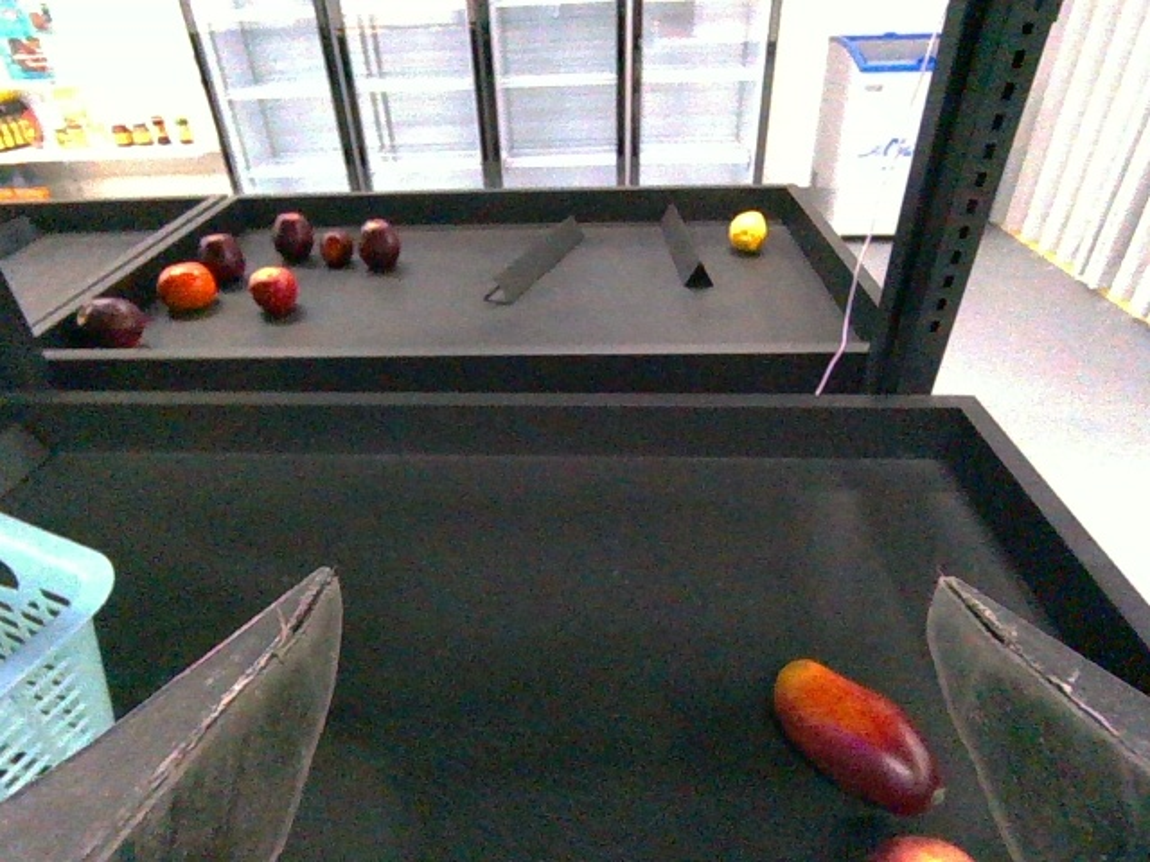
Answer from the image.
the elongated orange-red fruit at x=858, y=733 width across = 2.6 in
